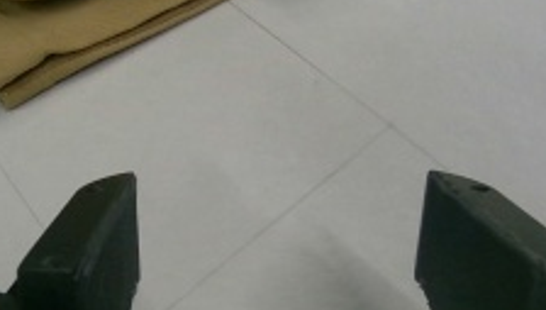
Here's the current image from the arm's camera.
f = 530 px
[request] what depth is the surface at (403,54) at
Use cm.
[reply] About 16.9 cm.
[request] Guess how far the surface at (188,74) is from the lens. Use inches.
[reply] About 6.6 in.
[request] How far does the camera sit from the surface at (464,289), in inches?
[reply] About 3.4 in.
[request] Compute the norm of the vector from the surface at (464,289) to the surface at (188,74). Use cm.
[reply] About 11.0 cm.
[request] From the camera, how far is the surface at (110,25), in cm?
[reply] About 17.5 cm.
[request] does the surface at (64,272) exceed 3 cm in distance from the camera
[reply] Yes.
